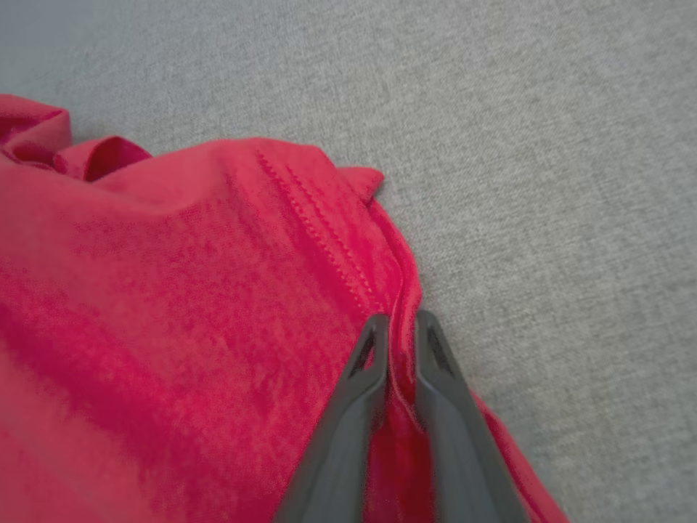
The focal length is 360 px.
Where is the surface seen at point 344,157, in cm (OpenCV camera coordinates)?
(-0.1, -3.5, 12.5)

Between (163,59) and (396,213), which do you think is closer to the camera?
(396,213)

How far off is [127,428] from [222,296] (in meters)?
0.045

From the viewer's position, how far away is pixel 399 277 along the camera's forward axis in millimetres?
103

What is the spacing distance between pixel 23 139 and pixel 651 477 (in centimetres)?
22.4

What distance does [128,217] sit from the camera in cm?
11.7

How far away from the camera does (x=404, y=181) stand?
0.375 feet

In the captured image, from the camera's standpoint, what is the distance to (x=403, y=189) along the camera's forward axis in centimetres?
11.3

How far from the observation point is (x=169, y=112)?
16.3 centimetres

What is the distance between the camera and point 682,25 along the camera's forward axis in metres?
0.103

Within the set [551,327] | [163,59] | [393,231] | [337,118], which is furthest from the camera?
[163,59]

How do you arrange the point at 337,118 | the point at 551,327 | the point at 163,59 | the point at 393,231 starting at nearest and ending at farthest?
the point at 551,327 < the point at 393,231 < the point at 337,118 < the point at 163,59

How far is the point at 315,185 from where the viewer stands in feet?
0.369

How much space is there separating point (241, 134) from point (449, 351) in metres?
0.114

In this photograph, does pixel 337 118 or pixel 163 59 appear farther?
pixel 163 59

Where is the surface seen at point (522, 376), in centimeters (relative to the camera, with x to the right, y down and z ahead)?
(4.5, 3.0, 8.6)

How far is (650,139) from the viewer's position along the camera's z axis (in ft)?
0.309

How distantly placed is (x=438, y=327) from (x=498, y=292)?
0.024m

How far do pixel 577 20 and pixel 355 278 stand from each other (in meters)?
0.115

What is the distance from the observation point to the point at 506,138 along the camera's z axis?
0.355ft

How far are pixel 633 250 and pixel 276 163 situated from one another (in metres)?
0.105

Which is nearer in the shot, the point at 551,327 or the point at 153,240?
the point at 551,327

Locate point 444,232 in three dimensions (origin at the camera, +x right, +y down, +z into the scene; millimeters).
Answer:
(29, -9, 104)
